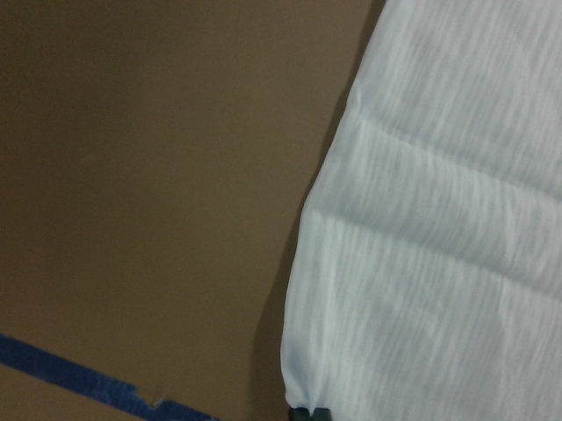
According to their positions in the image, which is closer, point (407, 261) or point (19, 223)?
point (19, 223)

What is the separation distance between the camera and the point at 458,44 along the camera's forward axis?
0.182m

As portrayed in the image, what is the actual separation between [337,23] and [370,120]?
44 mm

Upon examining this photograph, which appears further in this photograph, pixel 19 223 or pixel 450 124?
pixel 450 124

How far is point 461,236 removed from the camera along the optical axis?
6.94 inches

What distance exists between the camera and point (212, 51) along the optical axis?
0.167 metres

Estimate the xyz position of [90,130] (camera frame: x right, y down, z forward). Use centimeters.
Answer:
(-7.4, -3.2, 15.8)

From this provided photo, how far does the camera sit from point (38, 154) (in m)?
0.155

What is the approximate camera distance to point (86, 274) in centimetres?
15.5

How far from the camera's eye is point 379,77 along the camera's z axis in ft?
0.577

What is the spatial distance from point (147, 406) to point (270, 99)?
13.0cm

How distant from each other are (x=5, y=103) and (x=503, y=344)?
0.225 meters

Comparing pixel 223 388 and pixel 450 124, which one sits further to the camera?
pixel 450 124

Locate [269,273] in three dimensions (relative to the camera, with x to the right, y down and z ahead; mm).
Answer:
(-5, 24, 165)

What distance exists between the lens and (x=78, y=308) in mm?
154

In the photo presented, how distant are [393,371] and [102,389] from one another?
11.5cm

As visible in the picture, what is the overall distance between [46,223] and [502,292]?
18.9 centimetres

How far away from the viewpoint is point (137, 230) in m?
0.159

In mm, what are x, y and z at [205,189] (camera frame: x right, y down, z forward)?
(-30, -10, 163)

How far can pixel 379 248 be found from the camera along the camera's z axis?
0.172 meters

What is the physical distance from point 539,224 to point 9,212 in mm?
220
